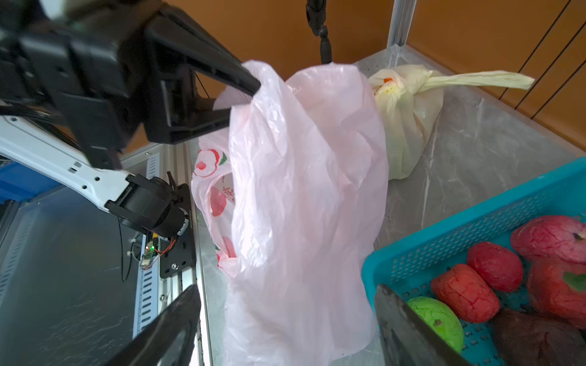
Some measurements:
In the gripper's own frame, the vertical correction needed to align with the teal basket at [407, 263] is 13 cm down.
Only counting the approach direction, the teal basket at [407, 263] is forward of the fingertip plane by 14 cm.
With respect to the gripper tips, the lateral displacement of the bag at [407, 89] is 21 cm right.
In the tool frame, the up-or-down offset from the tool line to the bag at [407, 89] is 6 cm up.
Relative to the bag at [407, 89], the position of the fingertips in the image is lower.
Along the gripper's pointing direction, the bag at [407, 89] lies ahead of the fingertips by 33 cm.
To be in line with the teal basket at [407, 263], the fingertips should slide 16 cm right.
